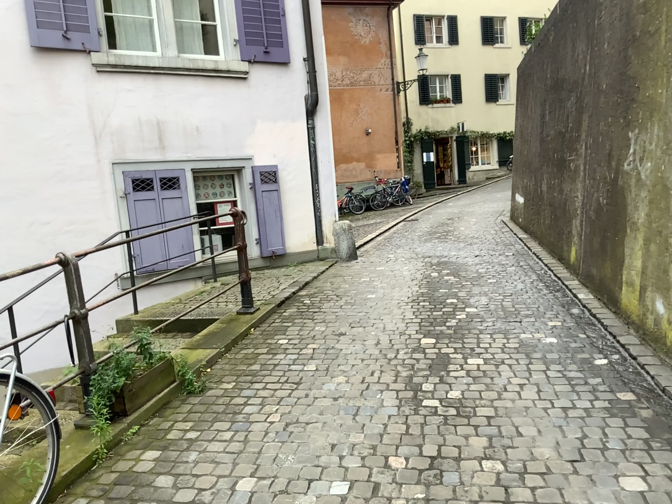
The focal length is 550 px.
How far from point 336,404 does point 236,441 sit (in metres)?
0.61

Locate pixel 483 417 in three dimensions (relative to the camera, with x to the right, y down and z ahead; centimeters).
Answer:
(78, 85, 284)

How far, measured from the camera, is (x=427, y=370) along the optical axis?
138 inches

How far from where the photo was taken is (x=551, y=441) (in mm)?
2570

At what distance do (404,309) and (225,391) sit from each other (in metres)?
1.95

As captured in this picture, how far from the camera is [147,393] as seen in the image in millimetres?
3227

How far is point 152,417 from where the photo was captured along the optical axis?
313cm

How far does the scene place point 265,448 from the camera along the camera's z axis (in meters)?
2.71

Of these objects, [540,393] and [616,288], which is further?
[616,288]

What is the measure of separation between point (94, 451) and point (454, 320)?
278cm

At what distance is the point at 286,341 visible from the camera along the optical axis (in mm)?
4250

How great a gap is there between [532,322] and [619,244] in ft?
3.00

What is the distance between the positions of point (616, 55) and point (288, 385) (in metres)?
3.75

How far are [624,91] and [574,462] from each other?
124 inches

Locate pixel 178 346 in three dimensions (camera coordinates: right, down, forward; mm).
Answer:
(-1064, 661, 3881)

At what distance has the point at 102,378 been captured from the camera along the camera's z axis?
9.68 ft

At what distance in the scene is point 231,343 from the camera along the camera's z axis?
167 inches

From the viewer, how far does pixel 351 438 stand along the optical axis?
2742mm

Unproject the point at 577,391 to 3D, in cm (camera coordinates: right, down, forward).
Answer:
(136, 77, 306)
